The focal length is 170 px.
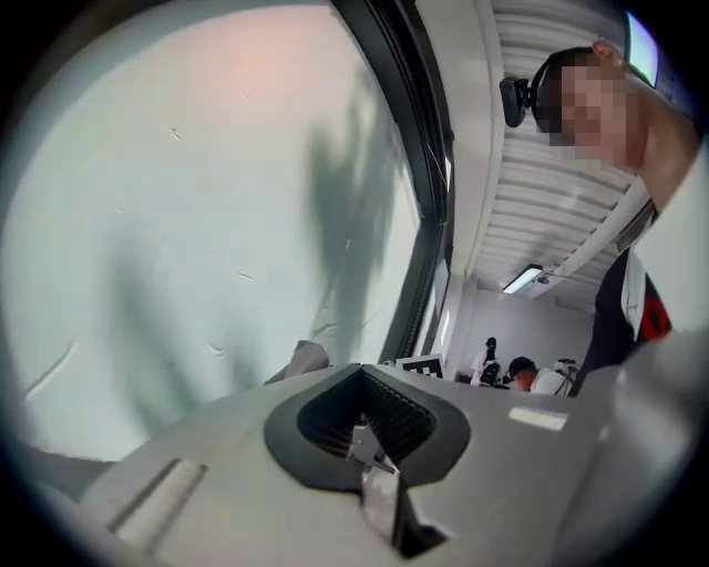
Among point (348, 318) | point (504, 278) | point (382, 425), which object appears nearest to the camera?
point (382, 425)

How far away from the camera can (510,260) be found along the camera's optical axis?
221.6cm

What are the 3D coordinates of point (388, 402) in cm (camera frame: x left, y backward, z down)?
(-1.7, -7.6, 6.3)

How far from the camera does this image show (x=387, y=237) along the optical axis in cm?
42.3

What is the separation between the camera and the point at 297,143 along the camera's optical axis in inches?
6.29

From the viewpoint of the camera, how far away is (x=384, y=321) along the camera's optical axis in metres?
0.53

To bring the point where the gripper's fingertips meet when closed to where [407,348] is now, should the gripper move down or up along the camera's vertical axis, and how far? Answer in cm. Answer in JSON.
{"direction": "down", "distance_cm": 17.3}

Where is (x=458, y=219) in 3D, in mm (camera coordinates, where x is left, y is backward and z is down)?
(-1209, -1739, -750)

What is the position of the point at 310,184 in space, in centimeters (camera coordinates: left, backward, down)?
(5.8, -19.3, -12.7)

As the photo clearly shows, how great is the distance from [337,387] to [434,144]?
57.1cm

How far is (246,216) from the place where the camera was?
13.8 cm

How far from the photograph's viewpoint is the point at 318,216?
217 millimetres

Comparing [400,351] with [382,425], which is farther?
[400,351]

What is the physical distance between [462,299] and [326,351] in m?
3.59

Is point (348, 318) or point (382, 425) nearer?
point (382, 425)

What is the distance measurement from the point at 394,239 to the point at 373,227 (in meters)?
0.14

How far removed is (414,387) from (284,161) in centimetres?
23.2

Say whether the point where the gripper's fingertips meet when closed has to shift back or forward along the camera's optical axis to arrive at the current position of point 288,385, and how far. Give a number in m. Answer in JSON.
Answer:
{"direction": "back", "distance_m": 0.037}

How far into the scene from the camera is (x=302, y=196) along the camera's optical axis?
188 mm

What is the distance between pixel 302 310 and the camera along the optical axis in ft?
0.74

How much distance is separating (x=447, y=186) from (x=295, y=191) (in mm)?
562

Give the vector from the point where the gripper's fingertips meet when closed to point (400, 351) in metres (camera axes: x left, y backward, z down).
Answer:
(-0.146, -0.435, 0.184)

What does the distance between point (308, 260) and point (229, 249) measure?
0.10m

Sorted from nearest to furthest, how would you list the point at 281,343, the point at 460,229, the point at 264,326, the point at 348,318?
1. the point at 264,326
2. the point at 281,343
3. the point at 348,318
4. the point at 460,229

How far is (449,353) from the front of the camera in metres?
2.89

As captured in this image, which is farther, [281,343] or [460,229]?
[460,229]

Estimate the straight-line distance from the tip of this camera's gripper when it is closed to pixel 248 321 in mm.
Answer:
133
